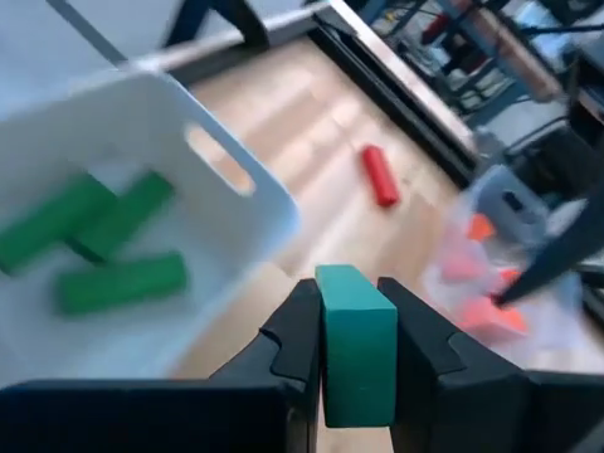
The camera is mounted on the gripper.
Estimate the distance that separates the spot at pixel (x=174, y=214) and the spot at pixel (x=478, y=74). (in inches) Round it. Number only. 106
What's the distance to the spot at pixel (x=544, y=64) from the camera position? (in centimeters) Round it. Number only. 136
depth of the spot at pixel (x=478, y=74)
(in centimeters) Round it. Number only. 252
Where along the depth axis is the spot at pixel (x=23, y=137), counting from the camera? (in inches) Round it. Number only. 8
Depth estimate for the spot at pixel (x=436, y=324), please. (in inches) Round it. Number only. 3
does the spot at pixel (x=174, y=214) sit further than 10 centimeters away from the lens yes
